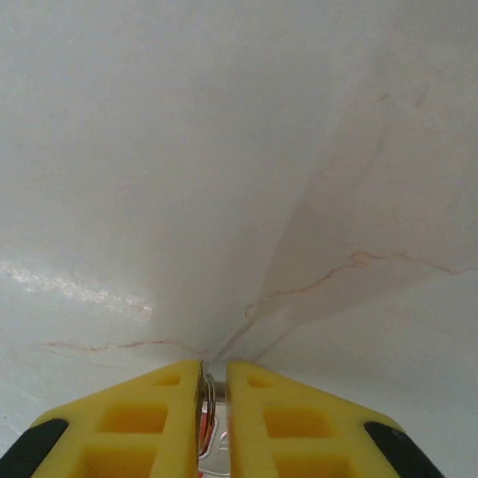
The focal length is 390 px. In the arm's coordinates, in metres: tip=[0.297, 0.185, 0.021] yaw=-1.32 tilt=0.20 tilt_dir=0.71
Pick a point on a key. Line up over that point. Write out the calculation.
Key: pixel (208, 408)
Spot straight below the gripper: (217, 359)
Gap right in the image ~ -0.002 m
Gap up in the image ~ -0.016 m
Image right, in the arm's axes = (cos(yaw), sin(yaw)) = (cos(-1.32), sin(-1.32)) = (0.248, -0.969)
Image up, in the arm's axes = (-sin(yaw), cos(yaw)) = (0.969, 0.248)
Move = gap right * image right + gap up * image up = -0.002 * (0.248, -0.969) + (-0.016) * (0.969, 0.248) = (-0.016, -0.002) m
Target = tip + move = (0.297, 0.185) + (-0.016, -0.002) = (0.281, 0.183) m
Length of the move = sqrt((-0.016)**2 + (-0.002)**2) = 0.016 m
Lined up already (within 0.02 m)? 0.016 < 0.02, so yes
